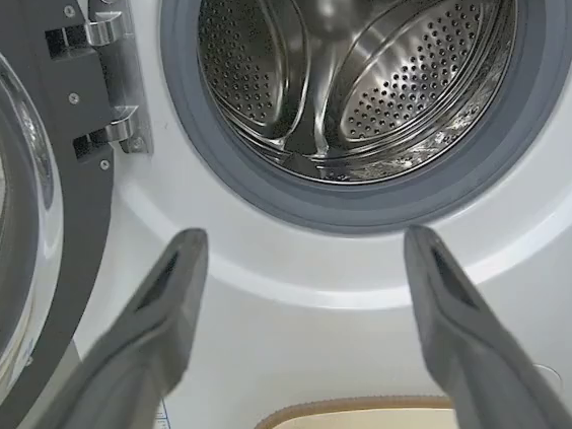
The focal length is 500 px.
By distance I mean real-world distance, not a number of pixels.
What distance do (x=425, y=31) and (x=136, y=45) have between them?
449 mm

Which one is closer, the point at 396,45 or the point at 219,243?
the point at 219,243

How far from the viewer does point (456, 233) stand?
1.565 ft

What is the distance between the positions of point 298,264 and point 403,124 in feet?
1.16

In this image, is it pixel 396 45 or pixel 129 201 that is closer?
pixel 129 201

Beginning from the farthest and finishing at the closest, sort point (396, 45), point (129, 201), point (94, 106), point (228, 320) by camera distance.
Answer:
point (396, 45) > point (228, 320) > point (129, 201) > point (94, 106)

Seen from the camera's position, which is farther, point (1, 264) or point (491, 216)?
point (491, 216)

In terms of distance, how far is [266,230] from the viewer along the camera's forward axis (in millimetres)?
483

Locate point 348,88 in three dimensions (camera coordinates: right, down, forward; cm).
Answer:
(9.4, -19.2, 75.5)

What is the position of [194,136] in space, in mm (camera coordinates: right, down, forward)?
(-80, -67, 435)

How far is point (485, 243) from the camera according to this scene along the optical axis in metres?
0.48

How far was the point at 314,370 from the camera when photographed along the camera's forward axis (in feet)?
1.79

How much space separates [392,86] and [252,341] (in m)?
0.43

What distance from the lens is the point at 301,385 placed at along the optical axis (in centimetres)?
56.1

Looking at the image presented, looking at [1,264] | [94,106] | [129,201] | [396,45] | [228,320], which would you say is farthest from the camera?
[396,45]

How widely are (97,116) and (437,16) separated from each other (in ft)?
1.67

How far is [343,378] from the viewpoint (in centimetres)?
55.3

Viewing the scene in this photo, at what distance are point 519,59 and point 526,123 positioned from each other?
57 millimetres

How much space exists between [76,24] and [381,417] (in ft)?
1.48

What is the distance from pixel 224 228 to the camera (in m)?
0.48

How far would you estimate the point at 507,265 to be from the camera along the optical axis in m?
0.48

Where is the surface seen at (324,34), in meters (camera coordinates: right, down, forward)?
(0.054, -0.263, 0.723)

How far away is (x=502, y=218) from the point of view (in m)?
0.47
